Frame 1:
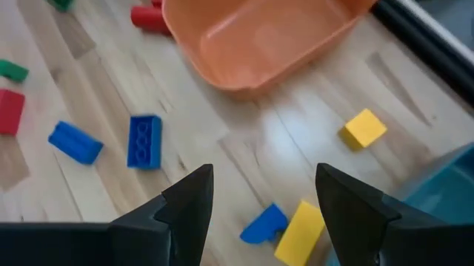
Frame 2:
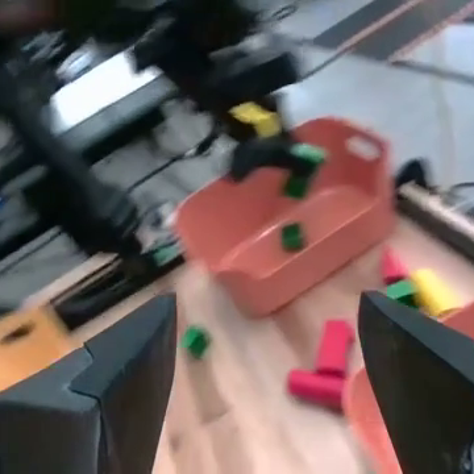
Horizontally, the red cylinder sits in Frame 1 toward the left.
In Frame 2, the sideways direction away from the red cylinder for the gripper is left.
